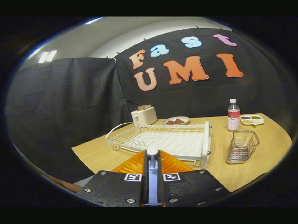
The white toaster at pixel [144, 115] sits 712 mm from the camera.
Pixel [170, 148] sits 378 mm from the camera.
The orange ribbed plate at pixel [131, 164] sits 95 mm from the camera.
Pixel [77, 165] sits 755 mm from the camera.
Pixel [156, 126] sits 568 mm from the camera.
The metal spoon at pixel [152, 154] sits 116 mm from the camera.
